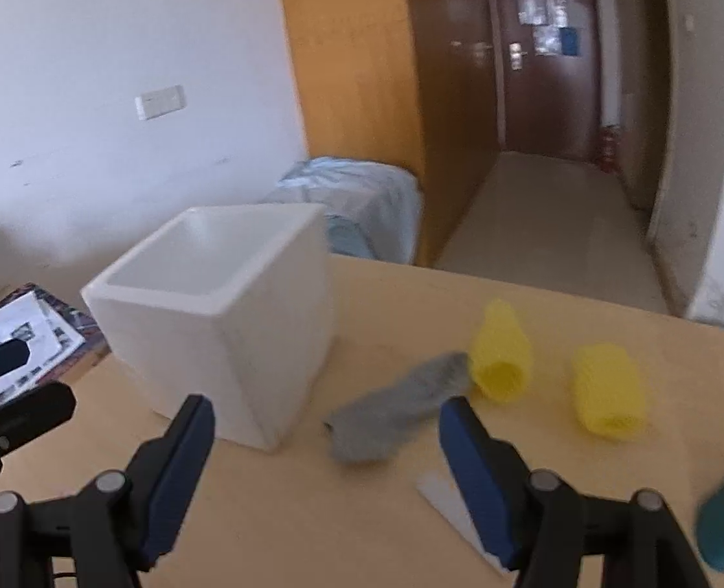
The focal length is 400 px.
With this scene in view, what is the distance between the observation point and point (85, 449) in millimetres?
322

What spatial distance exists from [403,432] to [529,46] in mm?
3847

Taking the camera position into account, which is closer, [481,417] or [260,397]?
[260,397]

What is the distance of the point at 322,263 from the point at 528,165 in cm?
346.6

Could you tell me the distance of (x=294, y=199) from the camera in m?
1.507

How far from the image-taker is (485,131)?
2804 mm

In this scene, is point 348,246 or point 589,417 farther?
point 348,246

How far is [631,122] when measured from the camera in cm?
235.6

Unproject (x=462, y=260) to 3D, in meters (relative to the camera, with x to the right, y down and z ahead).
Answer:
(0.523, -0.172, 2.010)

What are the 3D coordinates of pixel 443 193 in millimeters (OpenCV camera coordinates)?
(416, -503, 1927)

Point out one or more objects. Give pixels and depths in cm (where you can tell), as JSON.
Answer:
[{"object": "box", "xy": [228, 324], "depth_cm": 24.2}, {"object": "gray sock", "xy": [394, 408], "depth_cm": 34.1}, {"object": "yellow nets", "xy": [500, 353]}]

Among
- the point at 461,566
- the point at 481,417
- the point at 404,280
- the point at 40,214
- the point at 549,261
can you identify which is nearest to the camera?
the point at 461,566

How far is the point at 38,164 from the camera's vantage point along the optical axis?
738 millimetres

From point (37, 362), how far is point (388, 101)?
1.512m

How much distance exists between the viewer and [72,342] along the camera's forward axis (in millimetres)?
478

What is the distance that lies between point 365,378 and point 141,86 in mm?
1146

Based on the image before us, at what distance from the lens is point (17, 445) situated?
3.75 inches

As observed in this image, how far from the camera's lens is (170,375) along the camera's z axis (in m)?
0.297
